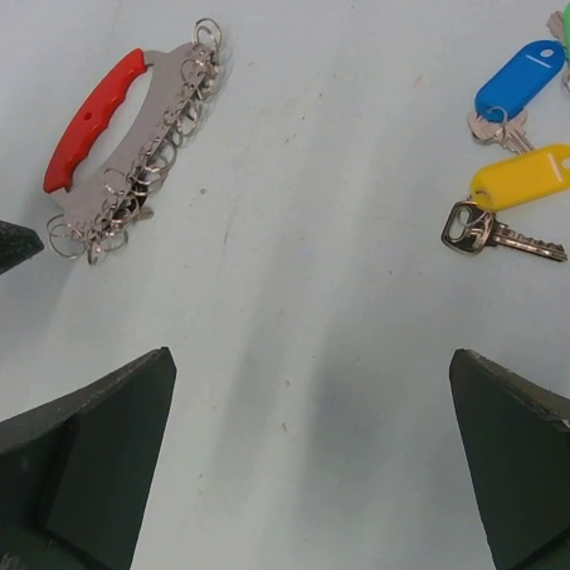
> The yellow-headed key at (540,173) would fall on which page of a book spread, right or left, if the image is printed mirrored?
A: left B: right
A
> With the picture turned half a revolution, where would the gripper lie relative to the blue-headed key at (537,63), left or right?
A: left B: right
B
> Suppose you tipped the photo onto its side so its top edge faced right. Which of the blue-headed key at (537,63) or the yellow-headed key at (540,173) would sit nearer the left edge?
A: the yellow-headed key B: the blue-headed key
A
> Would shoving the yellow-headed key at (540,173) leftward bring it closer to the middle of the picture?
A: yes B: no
A
